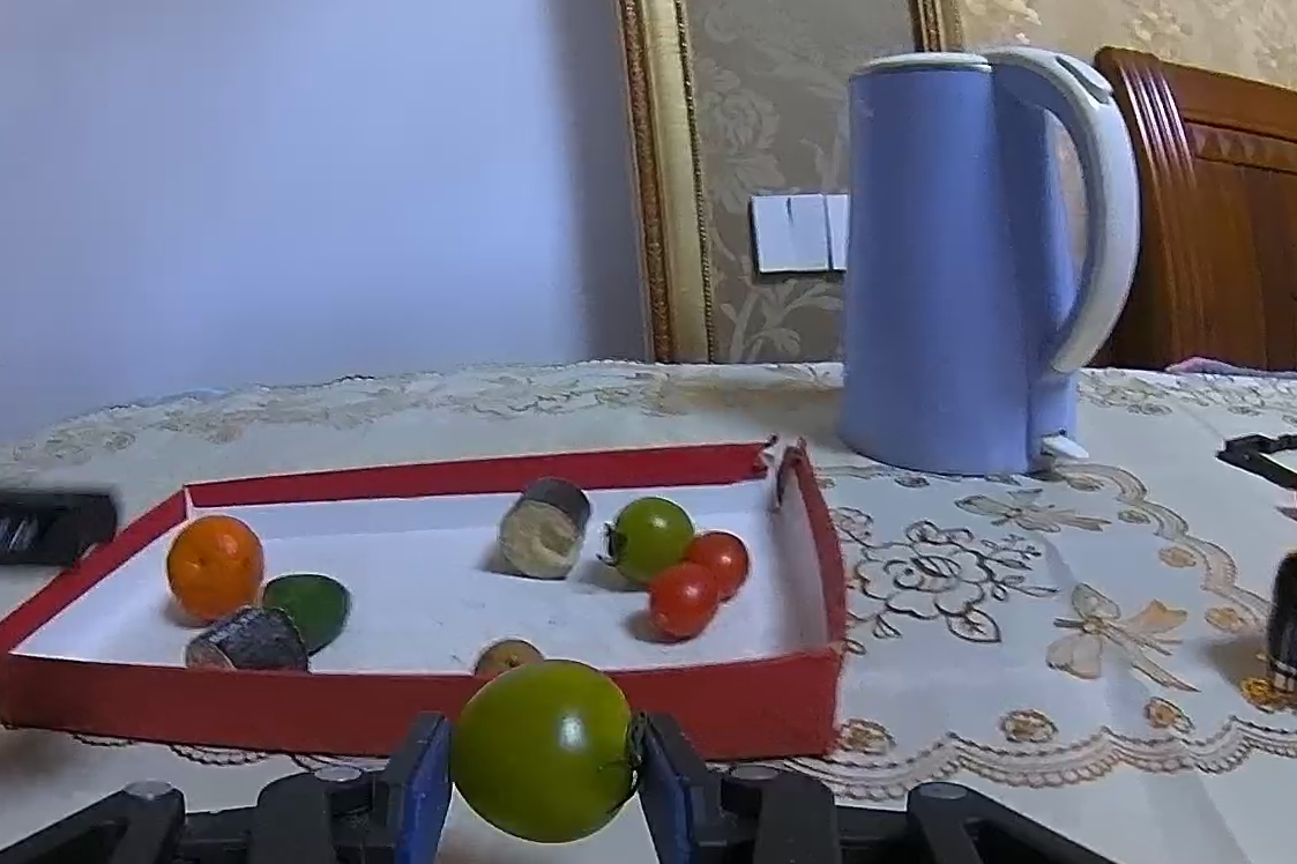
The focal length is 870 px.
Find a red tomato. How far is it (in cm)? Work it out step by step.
Position in the image: (684, 597)
Edge pixels: (684, 561), (684, 639)
Size in pixels = 639 − 561 = 78 px
True size ≈ 2.8 cm
Distance from the camera = focal length × true size / size in pixels = 870 × 2.8 / 78 = 31.2 cm
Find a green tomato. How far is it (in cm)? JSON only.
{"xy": [543, 738], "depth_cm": 13.2}
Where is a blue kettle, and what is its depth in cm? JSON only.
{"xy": [973, 321], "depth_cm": 41.3}
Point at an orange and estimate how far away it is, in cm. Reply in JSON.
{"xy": [216, 556], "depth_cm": 34.9}
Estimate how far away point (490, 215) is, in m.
1.05
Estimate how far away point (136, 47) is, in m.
0.98
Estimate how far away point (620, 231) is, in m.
1.05
